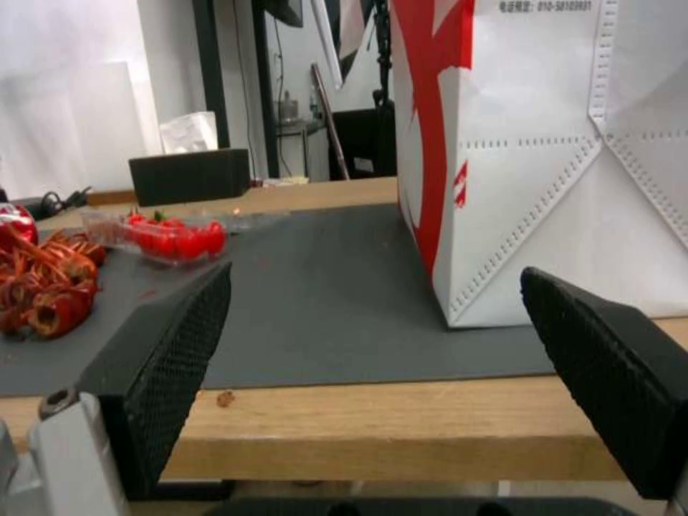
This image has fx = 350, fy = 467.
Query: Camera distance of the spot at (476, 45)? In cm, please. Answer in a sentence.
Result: The spot at (476, 45) has a depth from the camera of 19.1cm.
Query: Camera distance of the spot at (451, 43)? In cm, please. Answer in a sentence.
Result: The spot at (451, 43) has a depth from the camera of 20.3cm.
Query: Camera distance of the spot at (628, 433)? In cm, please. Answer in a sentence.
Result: The spot at (628, 433) has a depth from the camera of 7.7cm.
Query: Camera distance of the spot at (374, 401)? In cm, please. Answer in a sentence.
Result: The spot at (374, 401) has a depth from the camera of 18.2cm.
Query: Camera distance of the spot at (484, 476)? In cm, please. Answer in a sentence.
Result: The spot at (484, 476) has a depth from the camera of 15.7cm.
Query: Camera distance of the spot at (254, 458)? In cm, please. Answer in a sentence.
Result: The spot at (254, 458) has a depth from the camera of 16.8cm.
